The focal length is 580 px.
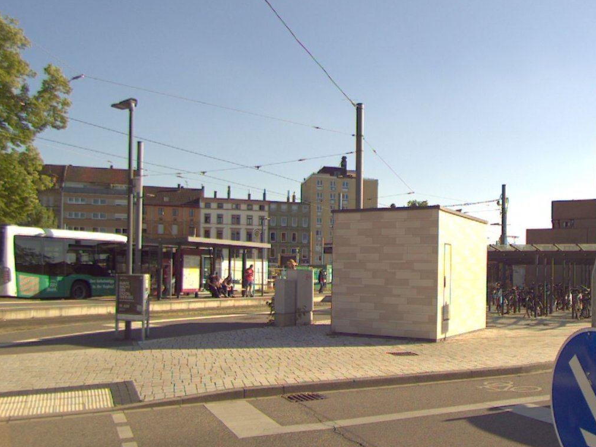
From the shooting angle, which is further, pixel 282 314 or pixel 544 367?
pixel 282 314

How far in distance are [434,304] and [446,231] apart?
1.73m

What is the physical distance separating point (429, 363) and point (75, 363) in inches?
207

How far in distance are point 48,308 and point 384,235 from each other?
13.4m

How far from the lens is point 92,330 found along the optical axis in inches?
494

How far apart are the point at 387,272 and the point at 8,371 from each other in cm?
755

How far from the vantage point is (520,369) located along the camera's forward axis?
8.50 m

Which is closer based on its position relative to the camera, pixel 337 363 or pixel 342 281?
pixel 337 363

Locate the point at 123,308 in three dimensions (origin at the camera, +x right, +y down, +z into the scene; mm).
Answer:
(-3409, 1640, 12010)

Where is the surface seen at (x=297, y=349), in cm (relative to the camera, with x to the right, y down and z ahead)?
(0, 214, 1025)

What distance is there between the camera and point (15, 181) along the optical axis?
44018mm

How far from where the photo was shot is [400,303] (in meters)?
12.8

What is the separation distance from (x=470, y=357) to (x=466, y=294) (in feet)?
17.6

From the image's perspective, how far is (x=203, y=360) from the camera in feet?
30.1

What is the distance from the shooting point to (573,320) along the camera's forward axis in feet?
6.85

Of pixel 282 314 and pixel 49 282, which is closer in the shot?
pixel 282 314

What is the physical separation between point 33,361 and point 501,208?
31.7 m

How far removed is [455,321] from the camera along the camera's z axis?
44.8 ft

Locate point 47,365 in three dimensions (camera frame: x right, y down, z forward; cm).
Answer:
(-361, 200, 894)

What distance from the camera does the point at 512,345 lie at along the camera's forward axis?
417 inches

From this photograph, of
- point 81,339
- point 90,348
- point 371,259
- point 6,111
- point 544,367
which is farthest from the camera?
point 6,111

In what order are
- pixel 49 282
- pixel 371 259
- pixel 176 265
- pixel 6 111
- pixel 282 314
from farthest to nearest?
pixel 6 111, pixel 176 265, pixel 49 282, pixel 282 314, pixel 371 259

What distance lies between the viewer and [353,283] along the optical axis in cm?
1356
